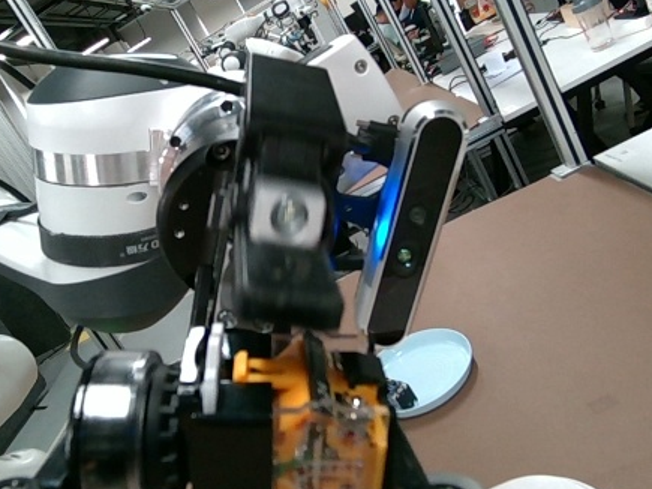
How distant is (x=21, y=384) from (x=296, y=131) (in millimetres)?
715

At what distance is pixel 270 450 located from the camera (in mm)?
114

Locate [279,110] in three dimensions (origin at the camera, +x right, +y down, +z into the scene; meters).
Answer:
(-0.011, -0.031, 0.131)

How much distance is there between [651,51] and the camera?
1.847 m

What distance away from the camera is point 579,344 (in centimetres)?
80.2

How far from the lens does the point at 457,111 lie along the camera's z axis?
191 mm

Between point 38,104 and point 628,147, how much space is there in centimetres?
121.2

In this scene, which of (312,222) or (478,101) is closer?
(312,222)

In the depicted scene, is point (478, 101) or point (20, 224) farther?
point (478, 101)

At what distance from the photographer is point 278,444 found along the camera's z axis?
116mm

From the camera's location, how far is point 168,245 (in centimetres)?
22.7

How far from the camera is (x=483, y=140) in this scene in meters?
1.889

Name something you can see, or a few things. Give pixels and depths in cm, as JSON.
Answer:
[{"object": "switch", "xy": [318, 453], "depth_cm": 11.8}]

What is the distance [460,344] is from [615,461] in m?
0.314

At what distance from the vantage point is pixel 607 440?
654 millimetres

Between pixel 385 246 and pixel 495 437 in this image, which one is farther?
pixel 495 437

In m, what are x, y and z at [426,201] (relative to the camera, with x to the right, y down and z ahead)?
(0.033, -0.015, 0.198)

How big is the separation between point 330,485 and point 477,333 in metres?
0.853
